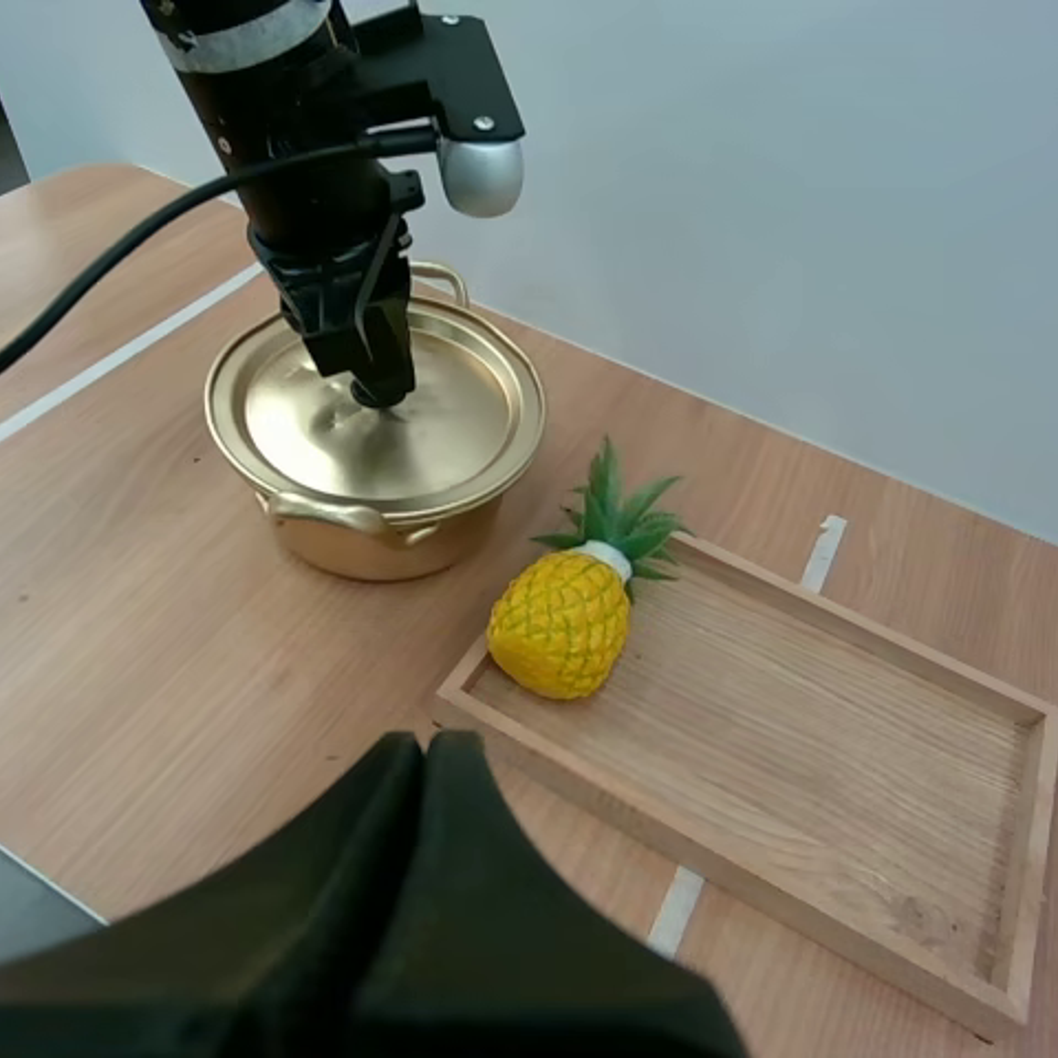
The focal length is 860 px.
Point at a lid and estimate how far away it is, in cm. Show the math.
Pixel: (428, 457)
Edge pixels: (218, 440), (540, 389)
Size in the image = sqrt((540 - 218)**2 + (440 - 389)**2) = 326 px
Real size ~ 16.4 cm
Depth = focal length * real size / size in the image = 860 * 16.4 / 326 = 43.3 cm
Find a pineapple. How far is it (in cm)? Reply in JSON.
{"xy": [556, 629], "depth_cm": 36.5}
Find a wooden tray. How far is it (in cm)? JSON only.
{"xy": [812, 759], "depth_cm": 39.8}
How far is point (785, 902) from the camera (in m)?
0.343
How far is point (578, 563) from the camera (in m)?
0.392
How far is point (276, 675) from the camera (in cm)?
40.7
